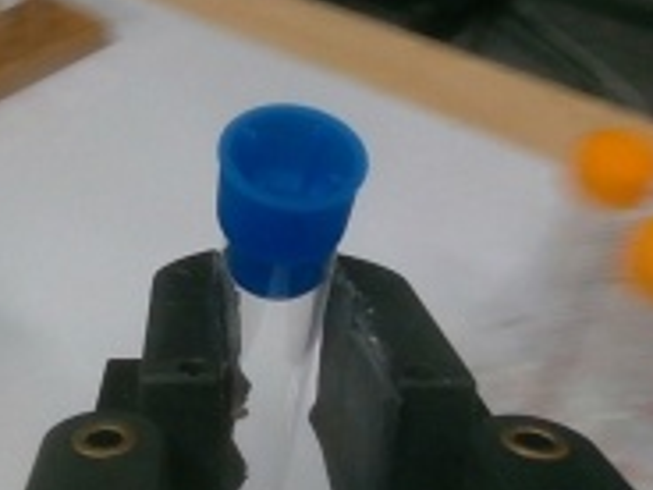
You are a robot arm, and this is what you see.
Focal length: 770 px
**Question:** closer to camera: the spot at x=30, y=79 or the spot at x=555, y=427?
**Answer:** The spot at x=555, y=427

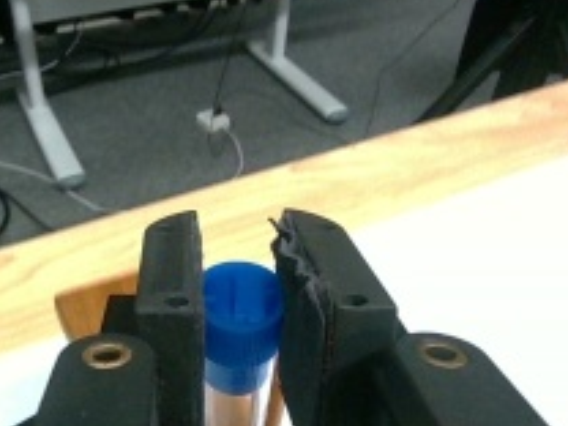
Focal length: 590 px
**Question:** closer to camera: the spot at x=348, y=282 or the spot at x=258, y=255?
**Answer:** The spot at x=348, y=282

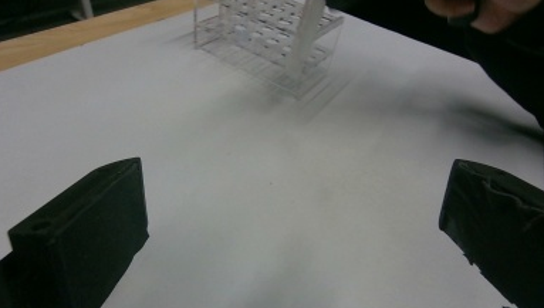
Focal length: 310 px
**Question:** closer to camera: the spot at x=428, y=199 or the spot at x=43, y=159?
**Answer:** The spot at x=43, y=159

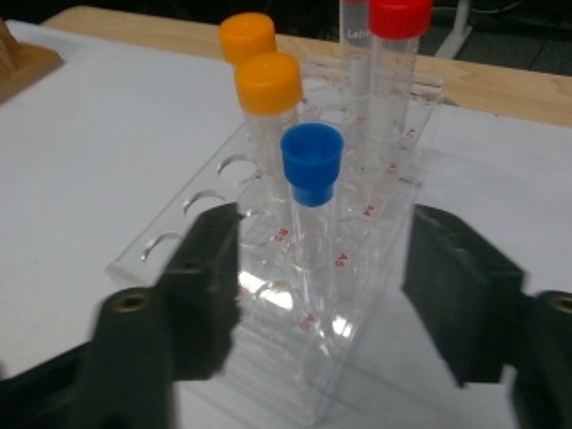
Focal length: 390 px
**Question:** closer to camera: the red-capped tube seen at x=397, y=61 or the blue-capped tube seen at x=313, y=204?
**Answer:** The blue-capped tube

